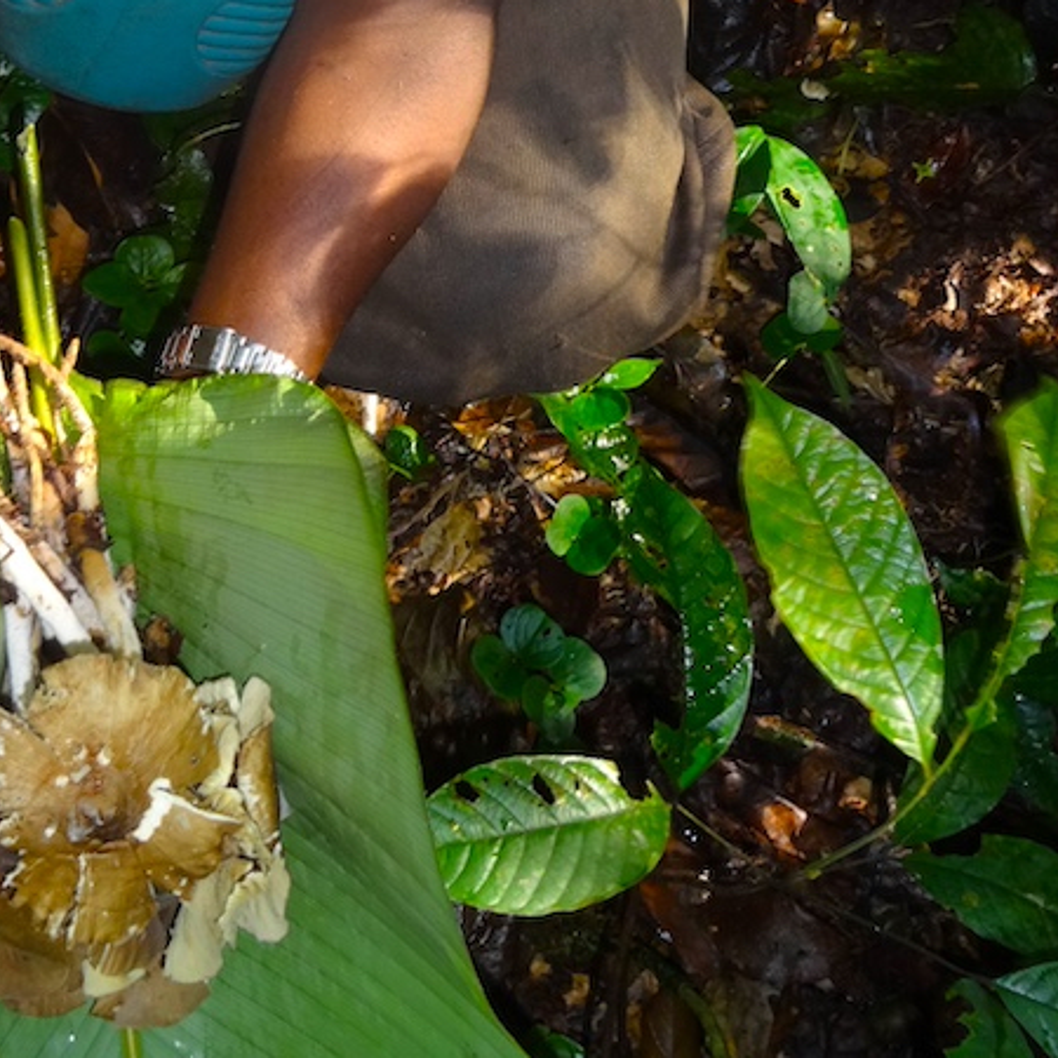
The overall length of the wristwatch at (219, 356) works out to 6.3 centimeters.
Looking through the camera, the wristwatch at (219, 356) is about 64.1 centimeters away.
